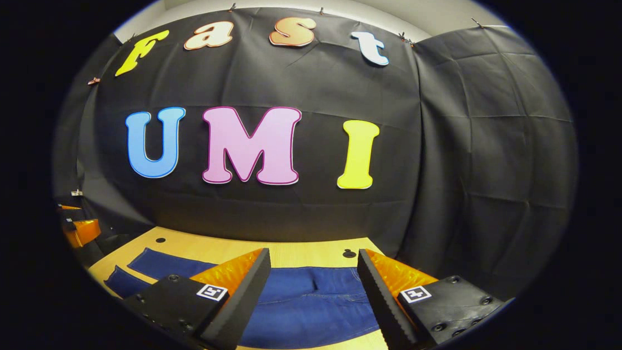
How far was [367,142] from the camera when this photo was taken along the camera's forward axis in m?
0.699

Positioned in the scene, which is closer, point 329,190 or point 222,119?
point 222,119

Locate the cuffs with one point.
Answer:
[142, 261]

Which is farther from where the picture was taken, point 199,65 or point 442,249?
point 442,249

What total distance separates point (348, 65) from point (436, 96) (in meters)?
0.535

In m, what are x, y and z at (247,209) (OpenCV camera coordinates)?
(-0.236, 0.146, 0.628)

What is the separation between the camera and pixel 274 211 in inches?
25.69

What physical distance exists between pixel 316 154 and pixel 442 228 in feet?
2.373

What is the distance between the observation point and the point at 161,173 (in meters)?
0.507

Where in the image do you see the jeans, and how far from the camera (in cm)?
[311, 306], 32.3 cm

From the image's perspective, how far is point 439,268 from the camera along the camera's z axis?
1.984 ft

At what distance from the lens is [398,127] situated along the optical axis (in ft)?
2.541

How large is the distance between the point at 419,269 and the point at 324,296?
0.671 metres

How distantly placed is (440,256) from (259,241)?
87.3 centimetres

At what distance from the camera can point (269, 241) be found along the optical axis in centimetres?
68.3

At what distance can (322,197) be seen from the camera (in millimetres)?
683

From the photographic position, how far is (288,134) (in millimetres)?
604

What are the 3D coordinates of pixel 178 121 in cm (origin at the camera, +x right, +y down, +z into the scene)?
(-49.3, -22.2, 49.7)
